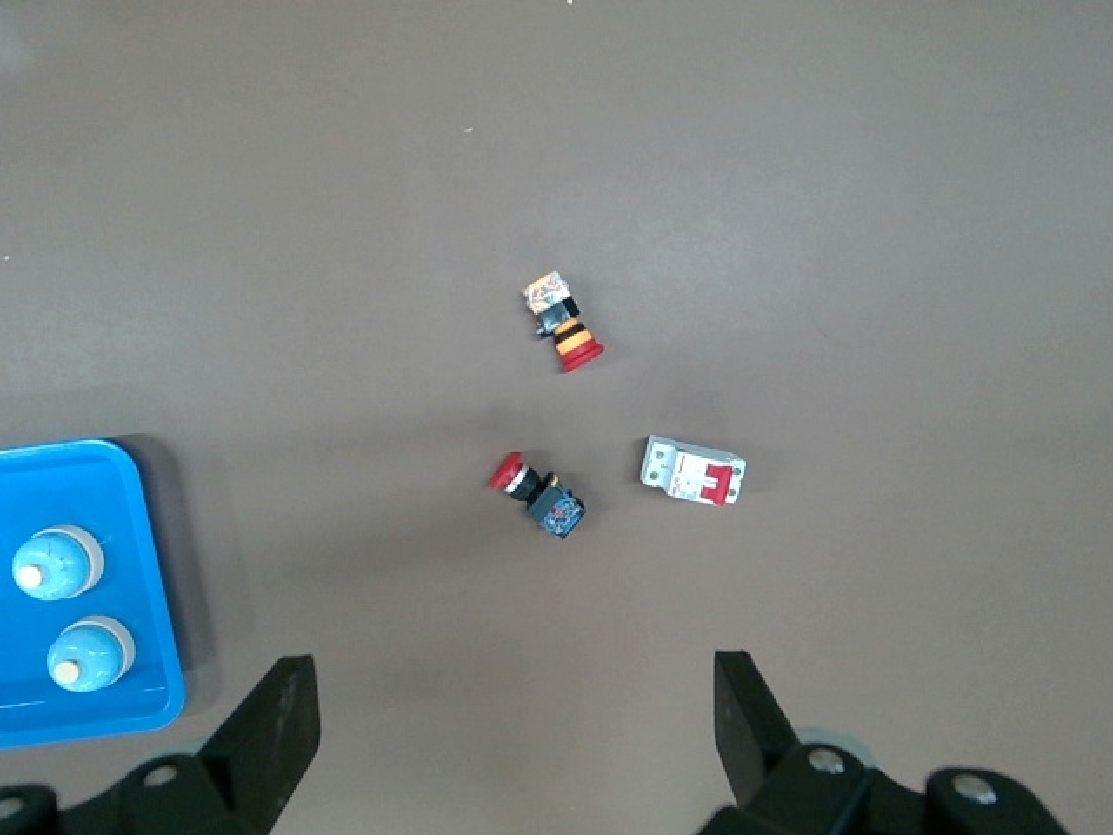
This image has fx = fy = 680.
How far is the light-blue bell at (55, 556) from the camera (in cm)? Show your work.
Physical size: about 6.3 cm
Edges: (46, 529), (69, 598)
Apparent size = sqrt((69 - 46)^2 + (598 - 529)^2) = 73 px
Depth = focal length * physical size / apparent size = 680 * 6.3 / 73 = 58.7 cm
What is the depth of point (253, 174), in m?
0.55
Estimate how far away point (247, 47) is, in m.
0.54
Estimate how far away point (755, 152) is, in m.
0.55
